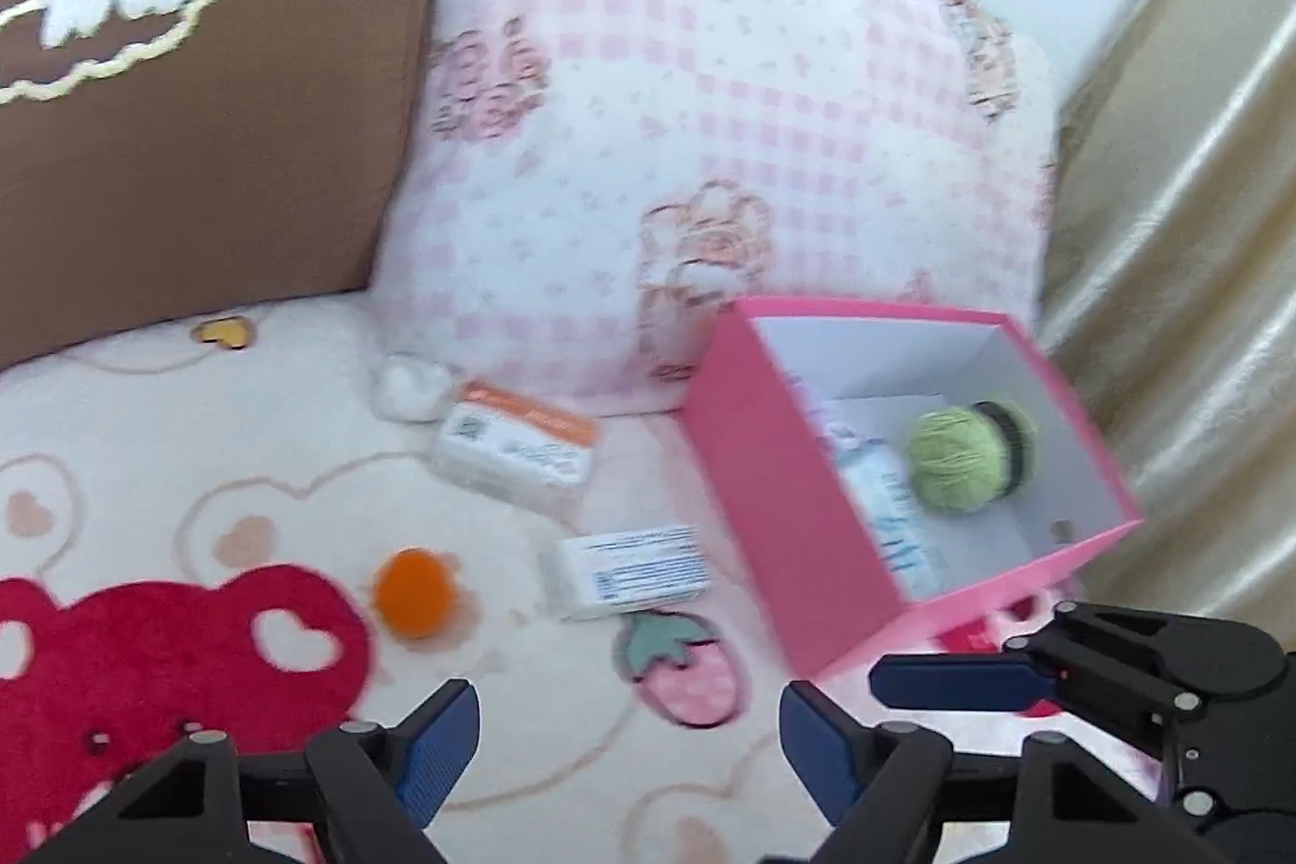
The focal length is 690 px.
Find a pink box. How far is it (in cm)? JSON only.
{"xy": [788, 517], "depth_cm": 36.8}
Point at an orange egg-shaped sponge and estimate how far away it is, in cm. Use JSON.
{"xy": [411, 591], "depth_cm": 30.8}
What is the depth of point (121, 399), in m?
0.322
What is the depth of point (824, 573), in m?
0.347
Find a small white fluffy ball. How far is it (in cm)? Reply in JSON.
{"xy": [409, 388], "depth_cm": 37.8}
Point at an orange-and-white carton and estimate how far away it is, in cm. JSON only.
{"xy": [520, 448], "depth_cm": 36.9}
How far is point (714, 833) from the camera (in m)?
0.318
